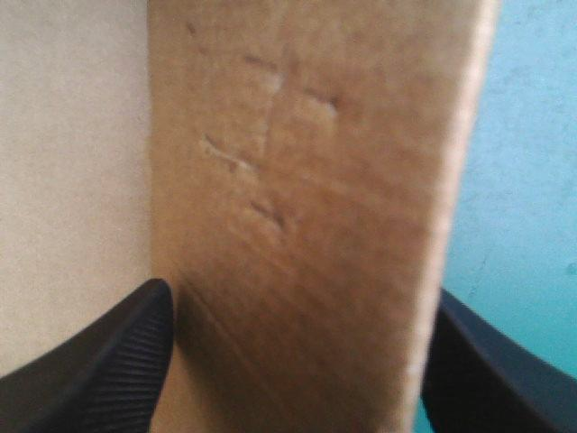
i need the depth for the point at x=415, y=369
Answer in a sentence.
I'd estimate 6.4 centimeters.
The point at x=103, y=262 from the point at x=223, y=162, distance? Tell me briefly.
Estimated: 9.5 centimeters.
What's farther from the viewpoint: the point at x=223, y=162 or the point at x=174, y=167? Tell me briefly.
Looks like the point at x=174, y=167.
How far does the point at x=103, y=262 lie from the point of view of this shot? Tell me briefly.
16.9 centimeters.
